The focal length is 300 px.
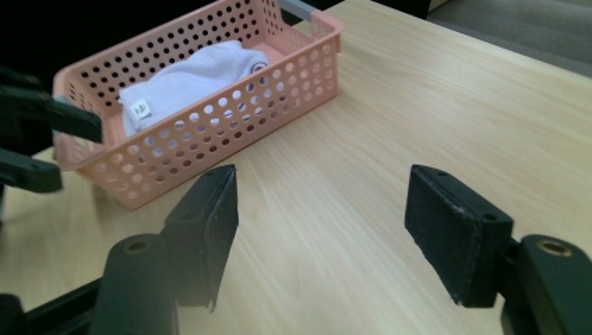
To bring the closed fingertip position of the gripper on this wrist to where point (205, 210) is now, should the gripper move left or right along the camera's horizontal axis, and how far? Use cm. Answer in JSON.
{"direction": "left", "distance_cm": 3.0}

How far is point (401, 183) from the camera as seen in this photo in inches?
10.83

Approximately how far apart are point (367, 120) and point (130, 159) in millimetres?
241

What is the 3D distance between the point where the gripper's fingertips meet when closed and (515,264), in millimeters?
63

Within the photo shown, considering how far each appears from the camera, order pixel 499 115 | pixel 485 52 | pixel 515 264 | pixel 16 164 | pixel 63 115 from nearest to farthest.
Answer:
pixel 515 264
pixel 16 164
pixel 63 115
pixel 499 115
pixel 485 52

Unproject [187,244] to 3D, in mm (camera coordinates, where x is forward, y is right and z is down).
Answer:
(68, -24, 17)

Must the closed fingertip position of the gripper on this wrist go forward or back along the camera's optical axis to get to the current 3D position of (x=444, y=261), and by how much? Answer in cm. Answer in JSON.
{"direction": "back", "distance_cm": 3.3}

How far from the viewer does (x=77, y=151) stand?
0.283 metres

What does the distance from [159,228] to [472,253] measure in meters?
0.289

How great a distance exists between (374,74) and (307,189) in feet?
0.619

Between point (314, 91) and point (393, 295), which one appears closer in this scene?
point (393, 295)

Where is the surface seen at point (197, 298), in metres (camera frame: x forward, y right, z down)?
(0.071, -0.023, 0.031)

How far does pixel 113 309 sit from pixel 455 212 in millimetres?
74

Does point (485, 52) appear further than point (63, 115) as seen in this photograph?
Yes

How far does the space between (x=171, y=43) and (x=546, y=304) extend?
46.9 centimetres

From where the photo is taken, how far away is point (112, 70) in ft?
1.314

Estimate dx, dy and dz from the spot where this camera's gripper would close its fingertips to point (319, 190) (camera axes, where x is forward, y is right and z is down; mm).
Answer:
(176, 13, 16)

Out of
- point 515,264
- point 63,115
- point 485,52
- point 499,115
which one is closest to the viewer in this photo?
point 515,264

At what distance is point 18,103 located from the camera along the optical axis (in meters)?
0.213

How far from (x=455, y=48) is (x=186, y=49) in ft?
1.196

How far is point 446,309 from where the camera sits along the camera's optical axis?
20.5 centimetres

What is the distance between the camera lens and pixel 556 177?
24.9cm

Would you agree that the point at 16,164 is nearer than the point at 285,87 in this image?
Yes

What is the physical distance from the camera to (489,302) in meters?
0.072

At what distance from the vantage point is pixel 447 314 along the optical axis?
0.665 ft

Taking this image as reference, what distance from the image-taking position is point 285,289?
9.23 inches

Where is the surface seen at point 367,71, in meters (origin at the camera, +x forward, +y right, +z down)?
(0.390, 0.093, -0.122)
